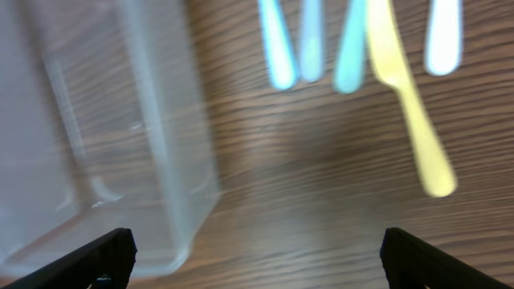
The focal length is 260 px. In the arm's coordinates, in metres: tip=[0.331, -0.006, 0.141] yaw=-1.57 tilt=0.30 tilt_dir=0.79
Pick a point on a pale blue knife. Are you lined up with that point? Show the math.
Pale blue knife: at (348, 69)
Going straight down, the gripper lands at: (290, 147)
Offset right in the picture ~ 0.045 m
Offset up in the picture ~ 0.067 m
Picture right, in the arm's axes = (cos(yaw), sin(yaw)) = (cos(-1.57), sin(-1.57)) = (0.001, -1.000)
Picture up, in the arm's axes = (-sin(yaw), cos(yaw)) = (1.000, 0.001)
Move = offset right * picture right + offset up * picture up = 0.045 * (0.001, -1.000) + 0.067 * (1.000, 0.001) = (0.067, -0.045) m
Target = tip + move = (0.331, -0.006) + (0.067, -0.045) = (0.398, -0.051) m
Length of the move = sqrt(0.067**2 + (-0.045)**2) = 0.081 m
Lined up (within 0.02 m)? 0.081 >= 0.02, so no
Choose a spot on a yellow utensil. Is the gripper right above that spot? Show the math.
Yellow utensil: at (389, 64)
Going straight down, the gripper lands at: (290, 147)
Offset right in the picture ~ 0.076 m
Offset up in the picture ~ 0.071 m
Picture right, in the arm's axes = (cos(yaw), sin(yaw)) = (cos(-1.57), sin(-1.57)) = (0.001, -1.000)
Picture up, in the arm's axes = (-sin(yaw), cos(yaw)) = (1.000, 0.001)
Move = offset right * picture right + offset up * picture up = 0.076 * (0.001, -1.000) + 0.071 * (1.000, 0.001) = (0.071, -0.076) m
Target = tip + move = (0.331, -0.006) + (0.071, -0.076) = (0.402, -0.082) m
Length of the move = sqrt(0.071**2 + (-0.076)**2) = 0.104 m
Lined up (within 0.02 m)? 0.104 >= 0.02, so no
